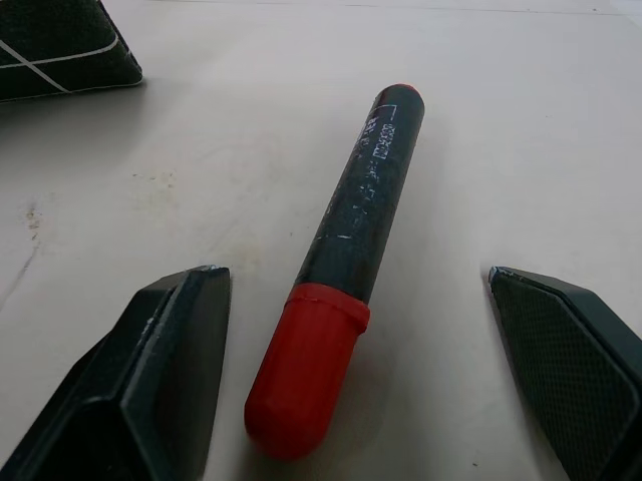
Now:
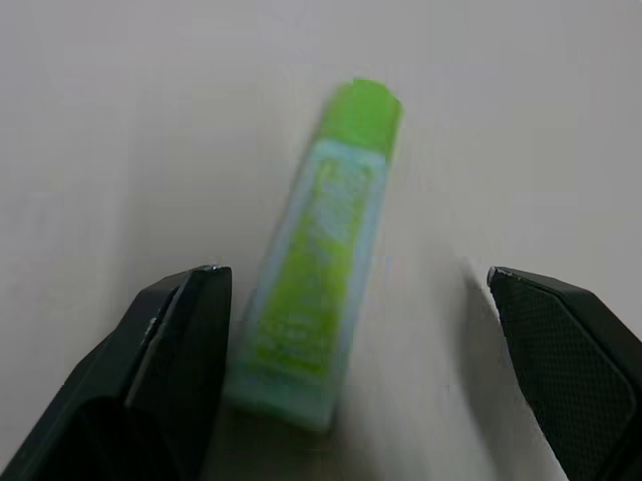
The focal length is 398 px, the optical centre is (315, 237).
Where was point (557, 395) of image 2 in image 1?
on the gripper
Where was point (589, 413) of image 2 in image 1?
on the gripper
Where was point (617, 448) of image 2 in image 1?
on the gripper
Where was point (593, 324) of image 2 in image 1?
on the gripper
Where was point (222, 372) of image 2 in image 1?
on the gripper
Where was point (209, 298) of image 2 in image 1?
on the gripper
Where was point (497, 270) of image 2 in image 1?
on the gripper
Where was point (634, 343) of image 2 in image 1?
on the gripper
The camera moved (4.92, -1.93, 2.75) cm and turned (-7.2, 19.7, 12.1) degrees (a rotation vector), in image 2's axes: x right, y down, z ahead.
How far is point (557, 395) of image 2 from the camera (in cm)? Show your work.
Same point in image 1: it moves with the camera, so can't triangulate
Depth by eye: about 7.2 cm
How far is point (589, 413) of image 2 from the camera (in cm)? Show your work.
Same point in image 1: it moves with the camera, so can't triangulate
Depth by eye: about 6.4 cm
